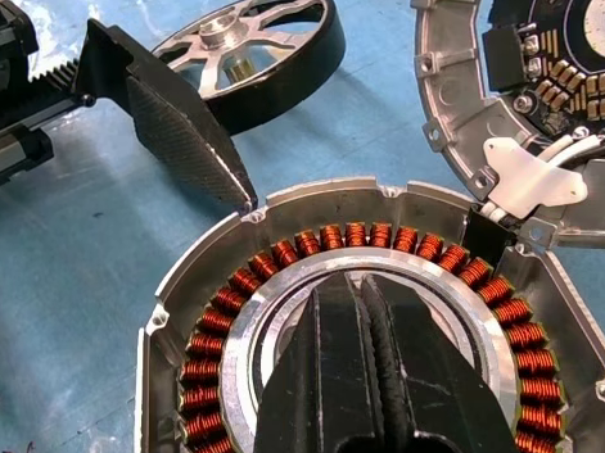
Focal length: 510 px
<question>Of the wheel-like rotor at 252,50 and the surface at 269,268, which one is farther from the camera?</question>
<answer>The wheel-like rotor at 252,50.</answer>
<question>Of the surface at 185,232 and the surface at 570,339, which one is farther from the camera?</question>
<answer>The surface at 185,232.</answer>
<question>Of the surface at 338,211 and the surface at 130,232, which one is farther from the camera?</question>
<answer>The surface at 130,232.</answer>
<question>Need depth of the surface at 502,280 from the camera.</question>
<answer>About 11.2 cm.</answer>
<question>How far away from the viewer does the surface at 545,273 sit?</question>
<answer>About 10.7 cm.</answer>
